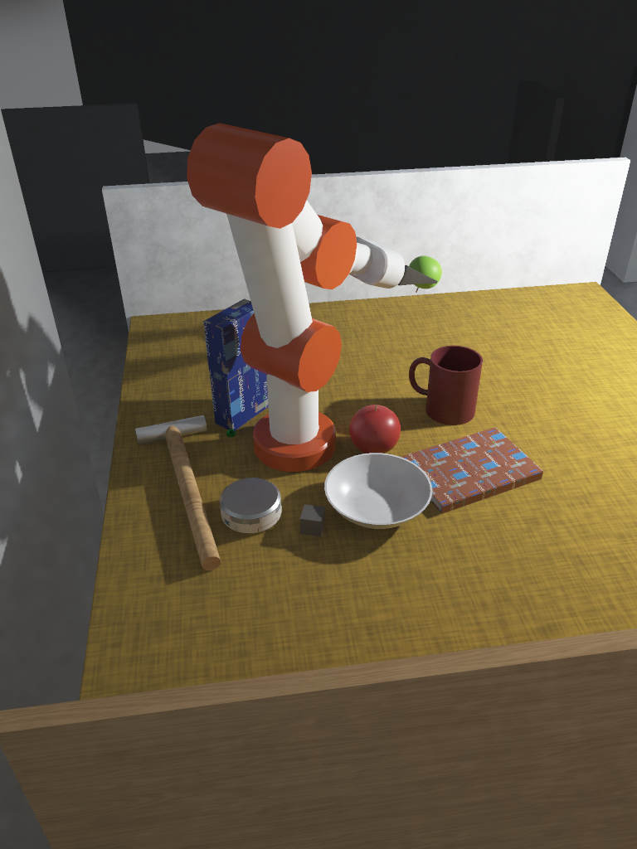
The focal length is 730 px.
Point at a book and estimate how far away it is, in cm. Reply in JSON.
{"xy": [474, 468], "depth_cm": 108.0}
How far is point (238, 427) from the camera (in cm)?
119.1
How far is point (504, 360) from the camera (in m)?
1.354
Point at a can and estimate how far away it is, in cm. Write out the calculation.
Position in the image: (250, 505)
Edges: (220, 505), (280, 505)
Span in pixels = 280 − 220 = 60 px
Physical span ≈ 8.3 cm
Distance from the camera = focal length × physical span / span in pixels = 730 × 8.3 / 60 = 101.0 cm
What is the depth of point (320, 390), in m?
1.278
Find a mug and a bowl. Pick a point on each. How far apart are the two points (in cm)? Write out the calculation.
Mug: at (449, 385), depth ≈ 115.0 cm
Bowl: at (378, 490), depth ≈ 106.1 cm
Gap across the image ≈ 19.7 cm
Depth gap = 115.0 − 106.1 = 8.9 cm
Straight-line distance = √(gap across the image² + depth gap²) = √(19.7² + 8.9²) = 21.6 cm
